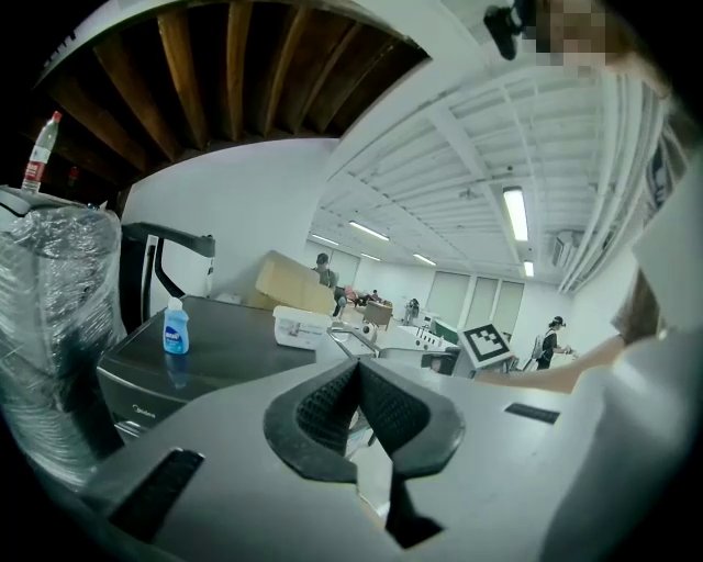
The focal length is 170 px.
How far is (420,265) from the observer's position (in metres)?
5.257

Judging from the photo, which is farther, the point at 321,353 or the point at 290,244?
the point at 290,244

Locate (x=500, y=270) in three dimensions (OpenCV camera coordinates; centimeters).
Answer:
(416.9, -24.2, 382.1)

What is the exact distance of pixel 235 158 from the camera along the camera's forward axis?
105.4 cm

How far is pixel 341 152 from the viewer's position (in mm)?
1539

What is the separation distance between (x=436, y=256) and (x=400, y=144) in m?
3.948

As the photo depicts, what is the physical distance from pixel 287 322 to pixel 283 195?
1.456 metres

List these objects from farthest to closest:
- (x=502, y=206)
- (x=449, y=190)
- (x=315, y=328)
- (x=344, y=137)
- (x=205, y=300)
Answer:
(x=449, y=190) → (x=502, y=206) → (x=344, y=137) → (x=205, y=300) → (x=315, y=328)

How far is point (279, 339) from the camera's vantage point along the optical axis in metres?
0.426

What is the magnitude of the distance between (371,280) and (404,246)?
1.681 meters

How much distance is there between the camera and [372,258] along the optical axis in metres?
5.837

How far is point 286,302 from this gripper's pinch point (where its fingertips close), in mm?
919

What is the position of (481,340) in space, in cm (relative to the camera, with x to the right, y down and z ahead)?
(17.6, 8.6, 18.8)

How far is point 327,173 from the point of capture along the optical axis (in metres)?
1.985

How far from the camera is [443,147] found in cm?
135.2

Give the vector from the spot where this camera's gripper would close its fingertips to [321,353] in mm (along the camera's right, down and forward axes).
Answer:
(-103, 165, 342)

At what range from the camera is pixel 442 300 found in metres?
5.031

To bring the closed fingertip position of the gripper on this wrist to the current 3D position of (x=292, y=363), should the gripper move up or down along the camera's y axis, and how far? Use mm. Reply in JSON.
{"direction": "down", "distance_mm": 153}

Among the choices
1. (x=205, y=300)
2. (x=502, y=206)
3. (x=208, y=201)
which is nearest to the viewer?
(x=205, y=300)

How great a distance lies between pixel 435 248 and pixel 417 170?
2.890m

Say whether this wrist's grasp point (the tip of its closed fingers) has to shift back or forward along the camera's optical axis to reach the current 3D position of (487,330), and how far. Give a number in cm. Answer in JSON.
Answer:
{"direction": "forward", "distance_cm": 8.5}

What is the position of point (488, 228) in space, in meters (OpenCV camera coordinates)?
(2.393, -0.898, 2.416)

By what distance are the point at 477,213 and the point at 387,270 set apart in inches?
144.01

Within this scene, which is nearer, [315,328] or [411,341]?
[315,328]

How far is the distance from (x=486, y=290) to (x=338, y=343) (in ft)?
18.659

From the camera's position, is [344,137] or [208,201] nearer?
[208,201]

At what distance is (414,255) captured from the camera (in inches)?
193.72
